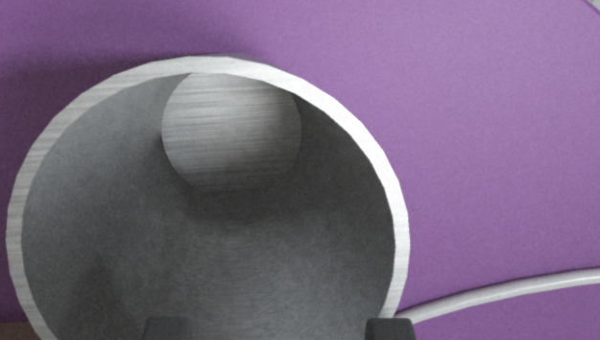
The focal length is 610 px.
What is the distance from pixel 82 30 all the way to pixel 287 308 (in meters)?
0.128

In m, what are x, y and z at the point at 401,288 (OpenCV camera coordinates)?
(0.022, 0.026, 0.131)

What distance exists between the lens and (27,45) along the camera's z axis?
0.218 metres

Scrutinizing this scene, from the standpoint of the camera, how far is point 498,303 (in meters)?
0.264

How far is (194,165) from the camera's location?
0.761 feet

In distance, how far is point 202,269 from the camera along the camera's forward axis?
0.189 meters

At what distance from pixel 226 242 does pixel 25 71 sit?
99 mm

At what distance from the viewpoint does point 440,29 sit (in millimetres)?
226

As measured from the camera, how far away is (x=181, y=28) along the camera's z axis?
0.220 m

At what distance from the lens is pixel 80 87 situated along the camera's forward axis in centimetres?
22.4

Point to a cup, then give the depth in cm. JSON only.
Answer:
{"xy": [209, 230], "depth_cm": 21.2}

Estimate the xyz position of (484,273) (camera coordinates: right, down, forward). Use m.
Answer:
(0.078, 0.044, 0.259)

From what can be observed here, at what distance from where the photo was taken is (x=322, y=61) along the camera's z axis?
227mm
